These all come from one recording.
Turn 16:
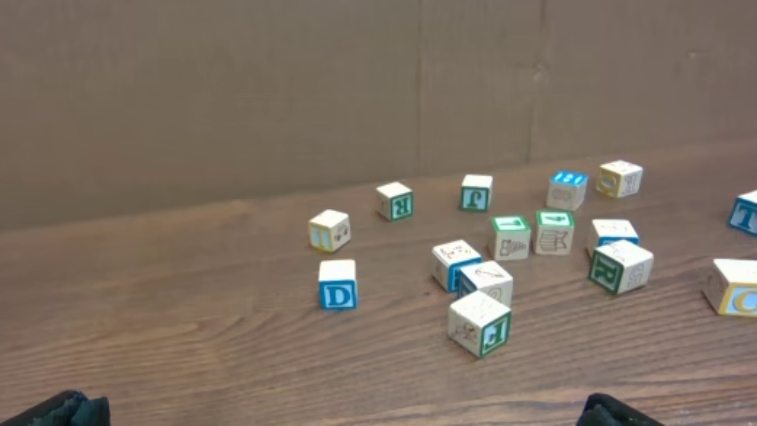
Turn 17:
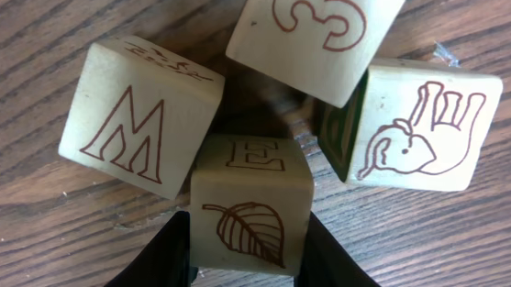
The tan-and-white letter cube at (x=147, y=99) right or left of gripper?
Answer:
left
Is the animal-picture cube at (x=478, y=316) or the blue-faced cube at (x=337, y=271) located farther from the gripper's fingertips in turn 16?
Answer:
the blue-faced cube
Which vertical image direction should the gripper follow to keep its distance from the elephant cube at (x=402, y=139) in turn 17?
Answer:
down
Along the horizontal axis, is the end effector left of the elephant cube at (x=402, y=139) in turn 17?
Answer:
yep
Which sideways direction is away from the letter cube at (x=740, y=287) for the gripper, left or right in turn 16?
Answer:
left
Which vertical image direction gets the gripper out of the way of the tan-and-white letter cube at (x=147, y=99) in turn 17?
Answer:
down
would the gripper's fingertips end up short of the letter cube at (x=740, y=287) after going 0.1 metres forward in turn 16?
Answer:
yep
